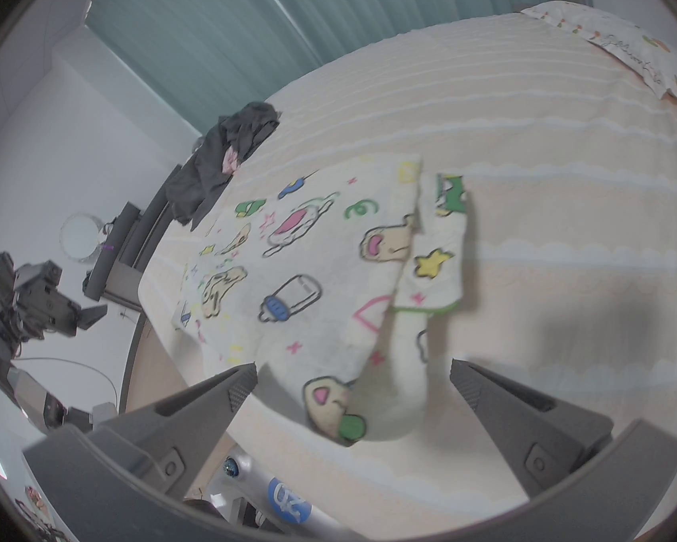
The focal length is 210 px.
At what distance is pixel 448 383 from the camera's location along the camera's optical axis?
9.9 cm

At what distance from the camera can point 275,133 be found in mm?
494

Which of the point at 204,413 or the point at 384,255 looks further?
the point at 384,255

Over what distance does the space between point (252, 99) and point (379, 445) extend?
2195 millimetres

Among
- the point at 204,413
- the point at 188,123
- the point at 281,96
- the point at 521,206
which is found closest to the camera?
the point at 204,413

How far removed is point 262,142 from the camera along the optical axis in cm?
52.3

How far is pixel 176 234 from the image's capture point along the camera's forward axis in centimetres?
59.5

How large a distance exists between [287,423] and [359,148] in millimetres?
302

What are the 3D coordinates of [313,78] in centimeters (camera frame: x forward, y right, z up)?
(73.2, -12.5, 88.8)

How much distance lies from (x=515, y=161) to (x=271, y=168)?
38.4cm

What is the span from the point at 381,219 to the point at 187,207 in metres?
0.618

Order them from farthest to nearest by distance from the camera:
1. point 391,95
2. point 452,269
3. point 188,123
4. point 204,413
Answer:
point 188,123 > point 391,95 > point 452,269 > point 204,413

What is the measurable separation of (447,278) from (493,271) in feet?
0.176

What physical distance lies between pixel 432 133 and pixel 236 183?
44.2 centimetres

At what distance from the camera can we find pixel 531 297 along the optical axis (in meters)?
0.092

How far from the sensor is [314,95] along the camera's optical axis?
514 mm

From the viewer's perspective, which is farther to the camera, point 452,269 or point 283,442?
point 283,442

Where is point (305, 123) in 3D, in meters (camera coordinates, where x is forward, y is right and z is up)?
(0.399, -0.076, 0.328)

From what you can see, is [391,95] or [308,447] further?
[391,95]

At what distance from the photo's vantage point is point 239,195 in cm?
39.3

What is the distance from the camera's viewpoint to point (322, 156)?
0.277 metres

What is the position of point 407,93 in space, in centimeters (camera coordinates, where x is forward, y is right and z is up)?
(25.3, 10.7, 28.1)

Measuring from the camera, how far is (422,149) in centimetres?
18.2
